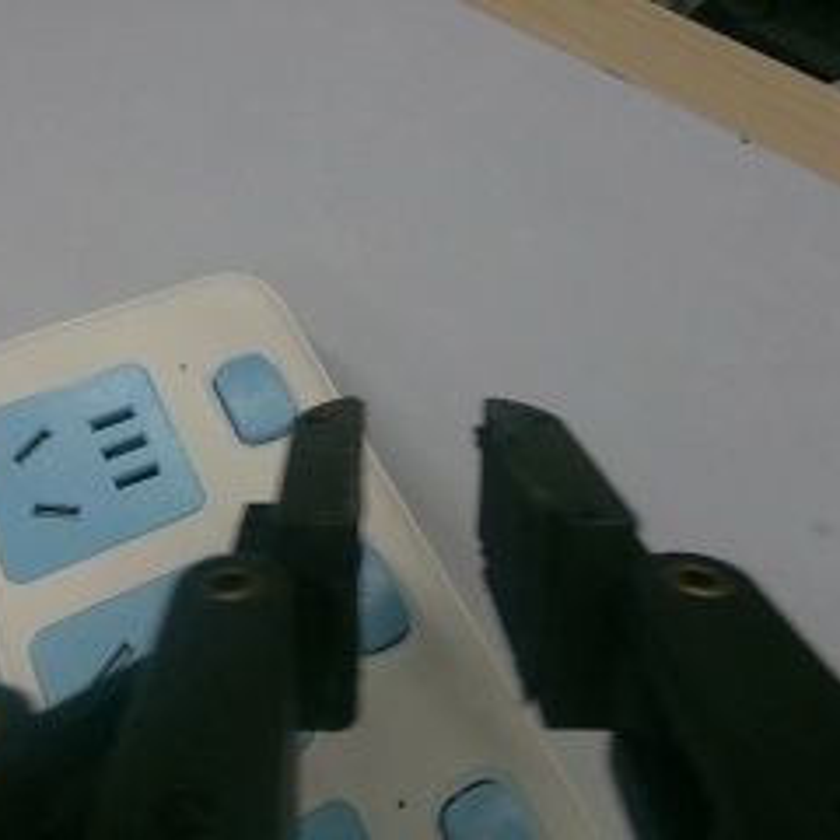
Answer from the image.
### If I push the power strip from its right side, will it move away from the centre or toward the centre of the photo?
away from the centre

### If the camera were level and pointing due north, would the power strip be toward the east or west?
west

